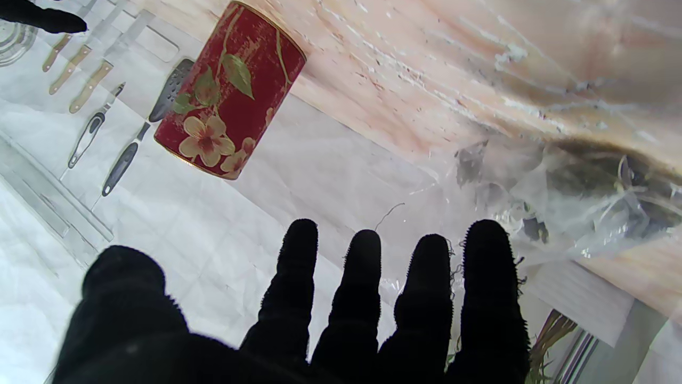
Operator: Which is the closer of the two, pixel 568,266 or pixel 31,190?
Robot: Pixel 568,266
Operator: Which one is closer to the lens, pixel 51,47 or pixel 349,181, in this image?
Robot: Pixel 349,181
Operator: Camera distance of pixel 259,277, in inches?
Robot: About 23.1 inches
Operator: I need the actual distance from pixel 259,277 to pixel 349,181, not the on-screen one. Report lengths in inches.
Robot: About 10.5 inches
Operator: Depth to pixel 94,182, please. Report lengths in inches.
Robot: About 26.3 inches
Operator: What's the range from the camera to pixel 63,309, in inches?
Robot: About 25.2 inches
